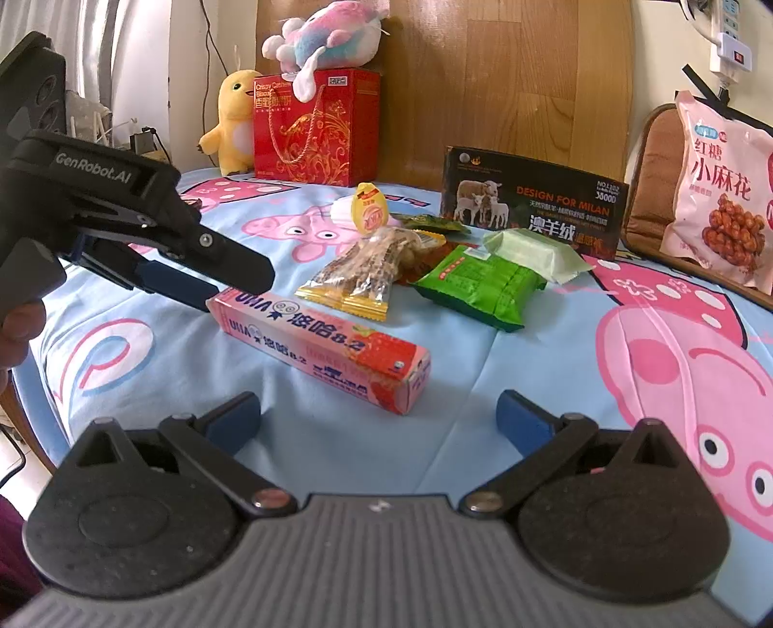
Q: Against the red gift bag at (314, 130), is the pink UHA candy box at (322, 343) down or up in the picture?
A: down
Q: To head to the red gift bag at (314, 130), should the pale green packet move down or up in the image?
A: up
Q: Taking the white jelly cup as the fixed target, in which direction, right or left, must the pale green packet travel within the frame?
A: left
